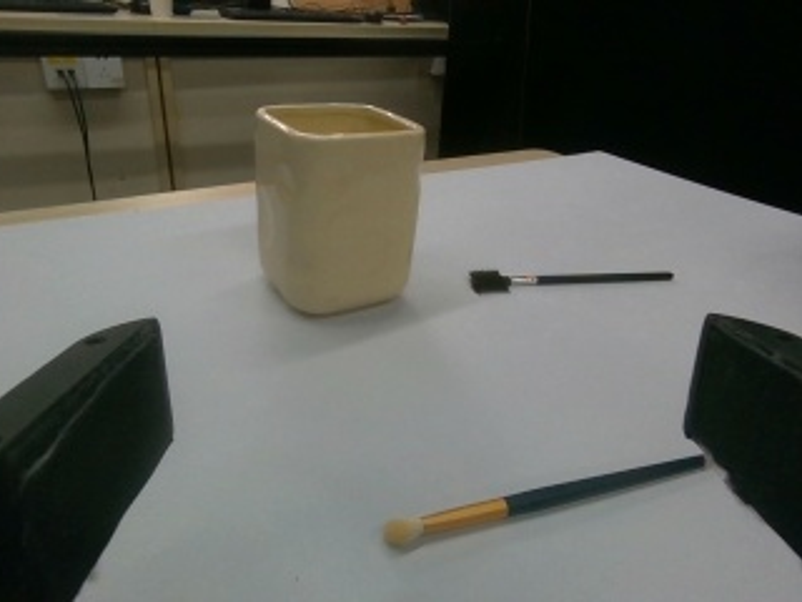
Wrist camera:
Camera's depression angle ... 30 degrees
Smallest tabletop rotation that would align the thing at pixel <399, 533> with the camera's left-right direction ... 19 degrees
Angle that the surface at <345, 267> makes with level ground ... 88 degrees
